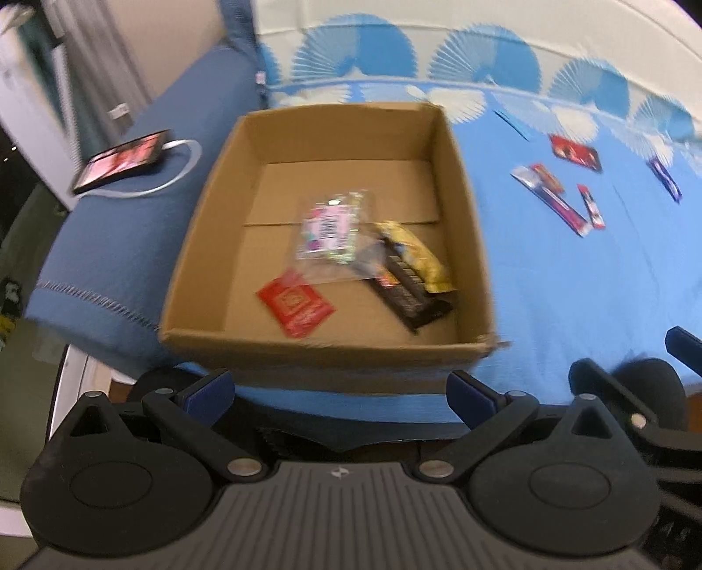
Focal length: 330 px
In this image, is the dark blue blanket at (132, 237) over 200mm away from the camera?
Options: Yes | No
Yes
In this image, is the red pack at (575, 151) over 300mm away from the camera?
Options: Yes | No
Yes
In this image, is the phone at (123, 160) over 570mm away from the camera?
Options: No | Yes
No
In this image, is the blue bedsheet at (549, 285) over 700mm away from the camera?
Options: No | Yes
No
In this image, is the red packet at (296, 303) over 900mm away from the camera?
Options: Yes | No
No
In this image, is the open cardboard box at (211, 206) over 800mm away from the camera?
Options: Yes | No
No
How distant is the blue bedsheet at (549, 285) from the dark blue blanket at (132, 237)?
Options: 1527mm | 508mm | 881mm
508mm
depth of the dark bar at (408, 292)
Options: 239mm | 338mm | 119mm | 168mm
338mm
